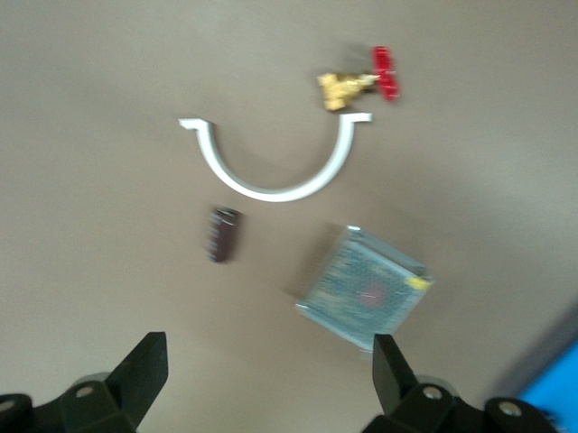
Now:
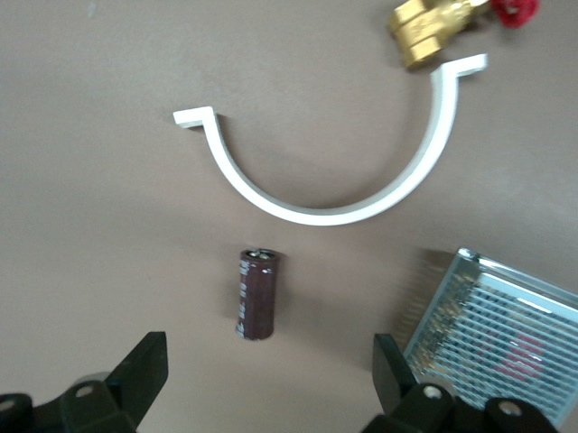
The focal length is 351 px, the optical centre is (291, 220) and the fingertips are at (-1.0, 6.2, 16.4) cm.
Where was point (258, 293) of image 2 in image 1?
[225, 236]
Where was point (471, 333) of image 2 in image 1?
[348, 278]
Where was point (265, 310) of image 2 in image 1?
[228, 247]
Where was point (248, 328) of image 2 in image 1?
[217, 257]
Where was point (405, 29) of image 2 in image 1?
[324, 90]
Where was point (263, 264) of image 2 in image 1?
[229, 220]
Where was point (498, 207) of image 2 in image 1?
[374, 203]
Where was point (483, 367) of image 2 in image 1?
[351, 298]
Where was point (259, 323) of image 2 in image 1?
[224, 254]
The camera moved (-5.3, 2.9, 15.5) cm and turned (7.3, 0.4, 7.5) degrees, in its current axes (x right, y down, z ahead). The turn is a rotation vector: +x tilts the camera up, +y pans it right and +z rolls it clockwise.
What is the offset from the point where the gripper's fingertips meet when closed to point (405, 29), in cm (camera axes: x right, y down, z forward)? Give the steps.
Match in image 1: (324, 90)
Lens distortion: small
With the camera's turn undone = (324, 90) rotated by (-7.3, -0.4, -7.5) degrees = (307, 136)
Parallax in y = 136 - 29 = 107 px
Pixels from centre = 136 - 220 = -84 px
Depth = (focal length * move down - pixels from centre * move ahead) / parallax = (351 * 2.9 - (-84) * 15.5) / 107 = (1017.9 - (-1302)) / 107 = 2319.9 / 107 = 21.7 cm
Right of the camera ≈ 7.1 cm
Down from the camera ≈ -12.0 cm
Offset = (right, down, depth) - fingertips = (7.1, -12.0, 21.7) - (-1.0, 6.2, 16.4) = (8.1, -18.2, 5.3) cm
If I closed now, would that point be between the fingertips? no
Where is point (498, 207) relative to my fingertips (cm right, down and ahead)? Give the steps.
Match in image 1: (374, 203)
Lens distortion: small
With the camera's turn undone = (374, 203) rotated by (-7.3, -0.4, -7.5) degrees = (371, 237)
Parallax in x = 371 - 498 = -127 px
Pixels from centre = 371 - 291 = 80 px
Depth = (focal length * move right - pixels from centre * move ahead) / parallax = (351 * (-5.3) - 80 * 15.5) / (-127) = (-1860.3 - 1240) / (-127) = -3100.3 / (-127) = 24.4 cm
Right of the camera = (x - centre x) * depth / focal length = (498 - 291) * 24.4 / 351 = 14.4 cm
Down from the camera = (y - centre y) * depth / focal length = (207 - 220) * 24.4 / 351 = -0.9 cm
Offset = (right, down, depth) - fingertips = (14.4, -0.9, 24.4) - (-1.0, 6.2, 16.4) = (15.4, -7.1, 8.0) cm
If I closed now, would that point be between the fingertips? no
